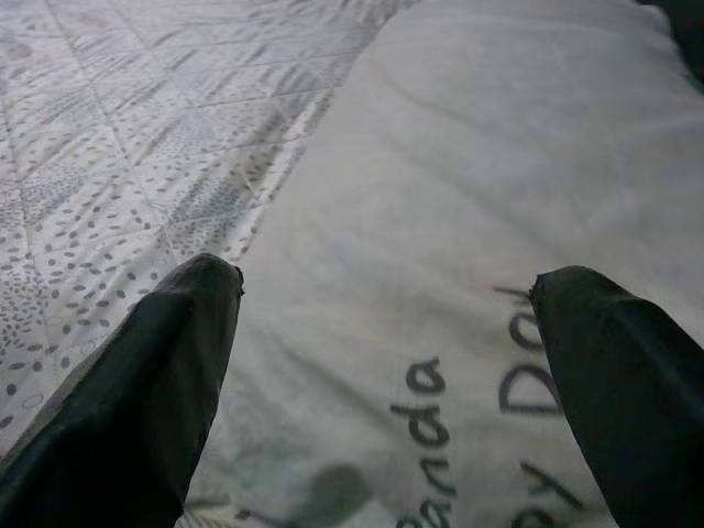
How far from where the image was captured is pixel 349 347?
0.197 metres

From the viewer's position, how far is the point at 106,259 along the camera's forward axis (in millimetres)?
369

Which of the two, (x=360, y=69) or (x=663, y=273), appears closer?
(x=663, y=273)

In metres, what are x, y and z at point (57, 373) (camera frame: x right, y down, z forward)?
(-0.197, 0.074, 0.295)

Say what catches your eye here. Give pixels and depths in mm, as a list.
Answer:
- white pillow [495, 219]: 204 mm

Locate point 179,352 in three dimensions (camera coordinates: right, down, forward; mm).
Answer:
(-27, 14, 68)

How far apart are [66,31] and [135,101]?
10.74 inches

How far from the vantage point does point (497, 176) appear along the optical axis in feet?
0.718

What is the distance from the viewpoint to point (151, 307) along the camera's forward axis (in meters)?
0.072

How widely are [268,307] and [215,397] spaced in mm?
141

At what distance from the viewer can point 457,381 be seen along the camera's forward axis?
0.572ft

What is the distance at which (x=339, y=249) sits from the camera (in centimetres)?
22.1

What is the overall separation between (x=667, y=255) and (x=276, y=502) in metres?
0.207

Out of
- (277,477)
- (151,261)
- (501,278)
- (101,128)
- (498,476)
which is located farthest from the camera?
(101,128)

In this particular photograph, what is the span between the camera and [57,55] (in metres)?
0.630

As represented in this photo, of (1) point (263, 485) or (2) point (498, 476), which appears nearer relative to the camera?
(2) point (498, 476)

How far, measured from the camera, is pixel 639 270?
182mm

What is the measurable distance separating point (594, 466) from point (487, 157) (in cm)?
17.4
